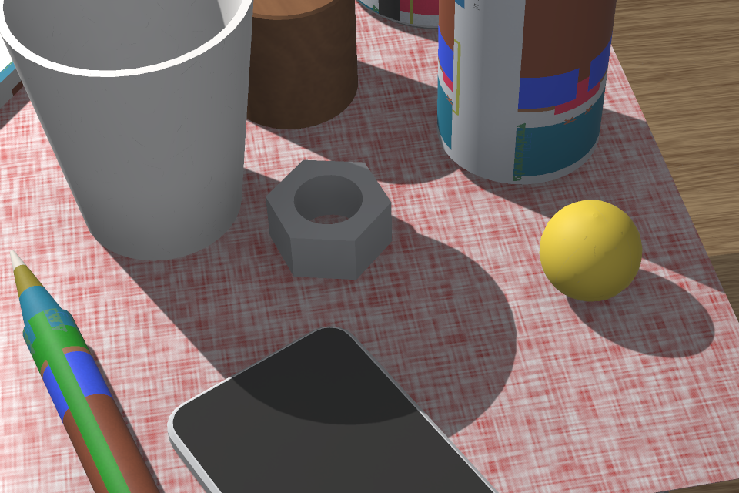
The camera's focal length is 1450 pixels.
Q1. What's the minimum gripper opening that fits around the nut?
A1. About 44 millimeters.

Q2. Do you know how wide the ball is?
A2. Probably around 33 millimeters.

Q3. What's the range from the camera to the ball?
A3. I'd estimate 477 millimeters.

